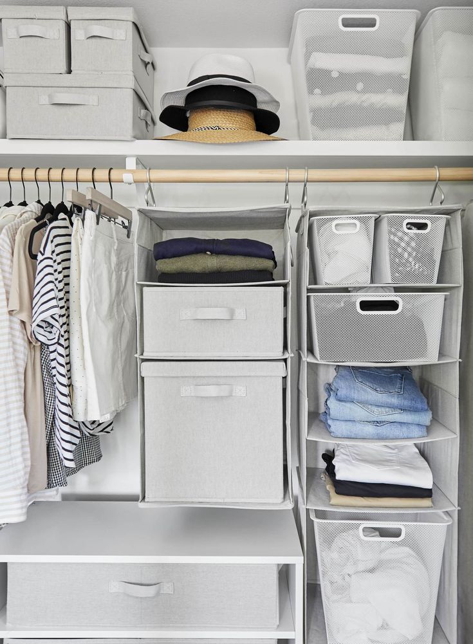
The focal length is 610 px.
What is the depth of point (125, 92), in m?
1.558
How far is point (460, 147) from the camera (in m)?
1.545
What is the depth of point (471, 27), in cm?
155.6
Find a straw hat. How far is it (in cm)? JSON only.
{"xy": [220, 127], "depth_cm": 154.6}
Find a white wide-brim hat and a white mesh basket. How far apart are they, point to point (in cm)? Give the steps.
White wide-brim hat: at (221, 76), depth ≈ 152.3 cm
White mesh basket: at (376, 327), depth ≈ 143.0 cm
Offset across the image ≈ 72.7 cm
Depth offset = 152.3 − 143.0 = 9.3 cm
Straight-line distance = √(offset across the image² + depth offset²) = √(72.7² + 9.3²) = 73.3 cm
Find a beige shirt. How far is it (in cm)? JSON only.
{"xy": [33, 353], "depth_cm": 142.2}
